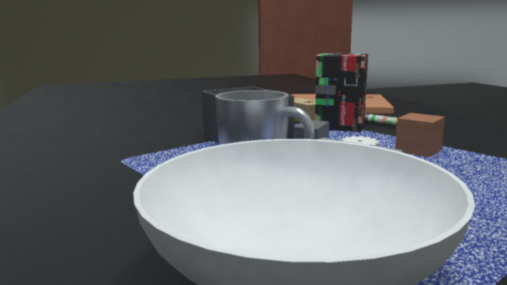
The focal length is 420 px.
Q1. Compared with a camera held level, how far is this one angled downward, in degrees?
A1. 15

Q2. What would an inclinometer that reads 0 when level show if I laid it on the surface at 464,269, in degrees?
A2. 0

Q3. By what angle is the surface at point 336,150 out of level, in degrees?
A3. 80

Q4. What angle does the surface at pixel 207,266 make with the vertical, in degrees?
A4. 11

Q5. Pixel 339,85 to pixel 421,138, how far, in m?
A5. 0.162

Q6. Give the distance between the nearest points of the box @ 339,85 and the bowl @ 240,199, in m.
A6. 0.284

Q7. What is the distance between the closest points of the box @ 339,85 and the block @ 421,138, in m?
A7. 0.084

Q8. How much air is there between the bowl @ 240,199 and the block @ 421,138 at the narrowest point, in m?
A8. 0.192

